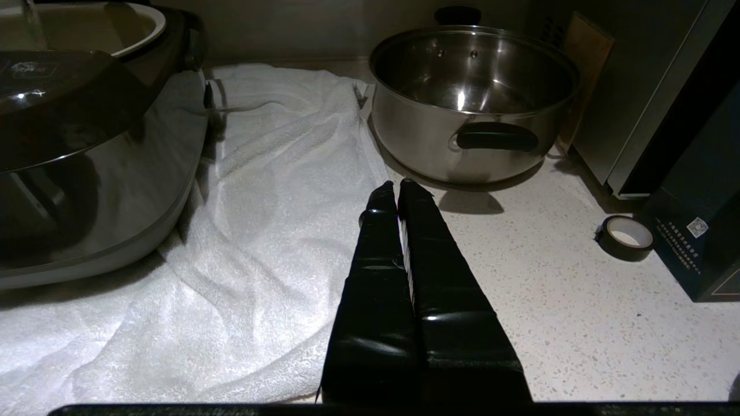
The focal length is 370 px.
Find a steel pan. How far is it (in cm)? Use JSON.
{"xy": [474, 98], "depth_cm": 54.1}
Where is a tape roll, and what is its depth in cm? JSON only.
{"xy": [625, 237], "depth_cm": 39.6}
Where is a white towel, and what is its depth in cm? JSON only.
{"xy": [272, 190], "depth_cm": 43.9}
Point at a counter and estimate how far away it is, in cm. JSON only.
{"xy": [578, 301], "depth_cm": 35.4}
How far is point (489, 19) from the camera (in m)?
0.614
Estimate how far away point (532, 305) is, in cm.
34.8
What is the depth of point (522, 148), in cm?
34.0
